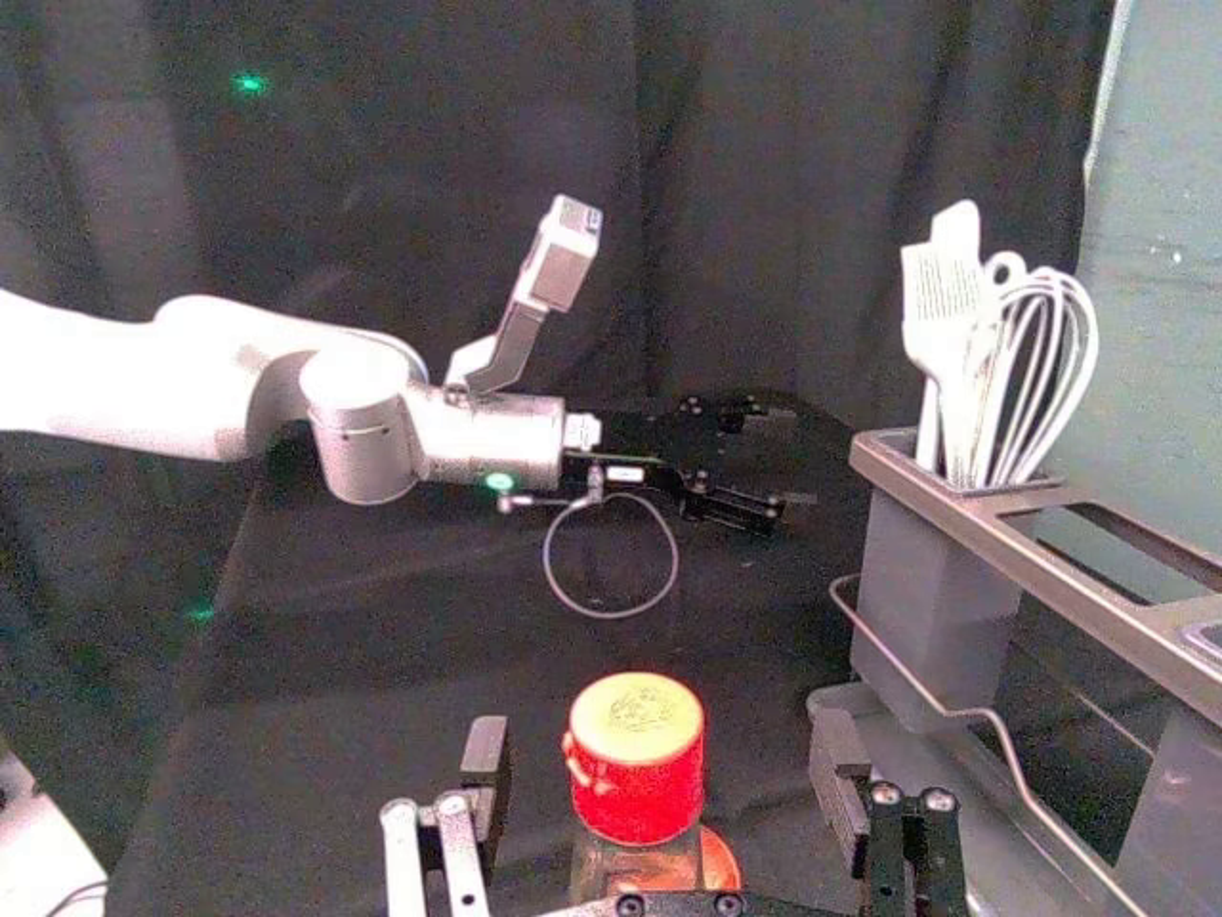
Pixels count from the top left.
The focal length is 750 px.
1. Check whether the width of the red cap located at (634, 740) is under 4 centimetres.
Yes.
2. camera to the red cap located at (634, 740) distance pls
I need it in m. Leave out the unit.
0.154
